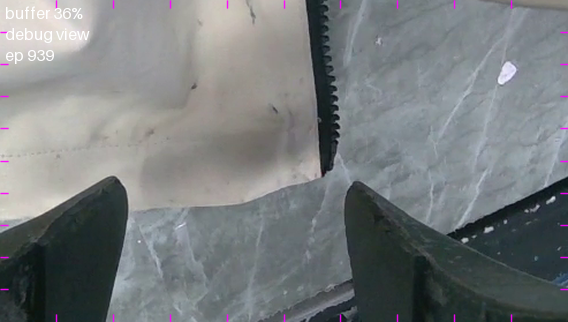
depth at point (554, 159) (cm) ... 25.9
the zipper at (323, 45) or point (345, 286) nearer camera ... zipper at (323, 45)
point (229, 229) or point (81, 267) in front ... point (81, 267)
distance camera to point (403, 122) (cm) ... 21.4
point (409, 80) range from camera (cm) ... 20.6
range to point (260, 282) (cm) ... 22.2
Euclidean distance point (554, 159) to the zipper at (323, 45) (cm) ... 14.8
